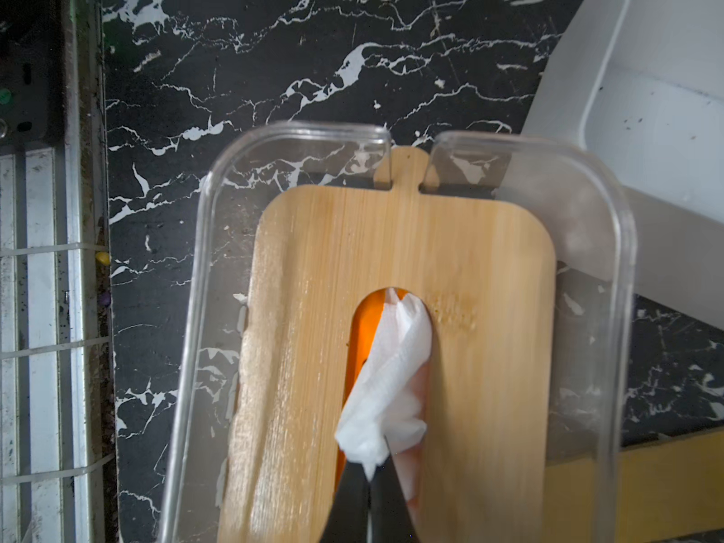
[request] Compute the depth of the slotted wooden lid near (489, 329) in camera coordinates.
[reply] About 103 mm.
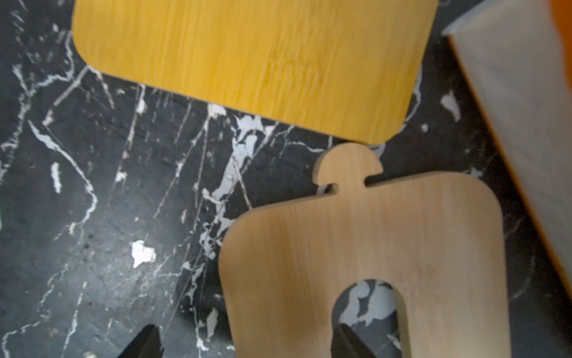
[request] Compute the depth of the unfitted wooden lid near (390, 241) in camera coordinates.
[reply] About 107 mm.
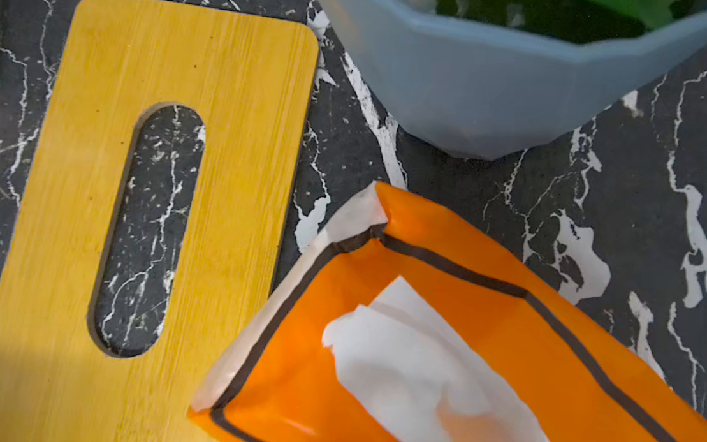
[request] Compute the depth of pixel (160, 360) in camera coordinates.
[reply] About 211 mm.
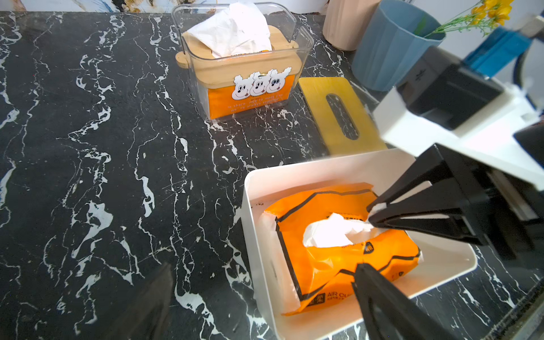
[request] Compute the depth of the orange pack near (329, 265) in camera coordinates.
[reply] About 157 mm.
